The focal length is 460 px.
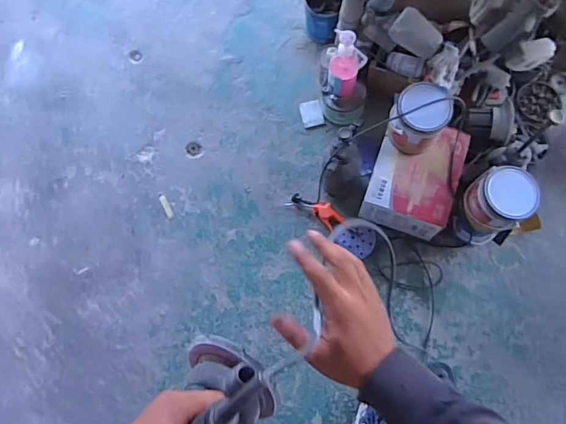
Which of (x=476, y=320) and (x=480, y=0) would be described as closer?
(x=480, y=0)

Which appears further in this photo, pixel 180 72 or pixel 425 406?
pixel 180 72

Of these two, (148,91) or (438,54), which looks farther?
(148,91)

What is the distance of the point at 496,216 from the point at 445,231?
0.282 meters

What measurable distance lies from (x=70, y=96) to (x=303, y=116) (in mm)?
859

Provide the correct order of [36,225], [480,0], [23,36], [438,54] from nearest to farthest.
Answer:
1. [480,0]
2. [438,54]
3. [36,225]
4. [23,36]

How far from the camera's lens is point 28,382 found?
4.817 ft

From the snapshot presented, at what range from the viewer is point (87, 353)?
1.491 m

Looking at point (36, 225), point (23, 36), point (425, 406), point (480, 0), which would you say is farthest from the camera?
point (23, 36)

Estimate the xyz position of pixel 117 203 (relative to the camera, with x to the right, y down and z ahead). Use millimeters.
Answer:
(-563, -28, 1592)

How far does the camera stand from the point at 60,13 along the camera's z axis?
1.828m

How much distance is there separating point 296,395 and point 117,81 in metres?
1.293

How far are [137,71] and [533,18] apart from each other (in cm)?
135.4

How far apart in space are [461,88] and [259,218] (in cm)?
77.9

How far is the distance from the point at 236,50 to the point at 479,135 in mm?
896

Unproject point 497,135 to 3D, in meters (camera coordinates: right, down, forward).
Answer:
(0.667, -0.237, 1.391)

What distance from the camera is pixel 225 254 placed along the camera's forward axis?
5.018ft

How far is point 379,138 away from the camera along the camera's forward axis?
1.490m

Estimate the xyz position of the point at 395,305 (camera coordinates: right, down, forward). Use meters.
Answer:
(0.351, 0.291, 1.409)

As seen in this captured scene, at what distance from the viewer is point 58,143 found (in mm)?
1667

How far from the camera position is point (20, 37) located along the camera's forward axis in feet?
5.935

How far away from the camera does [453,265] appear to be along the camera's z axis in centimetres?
145.7

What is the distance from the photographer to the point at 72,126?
1.689 meters
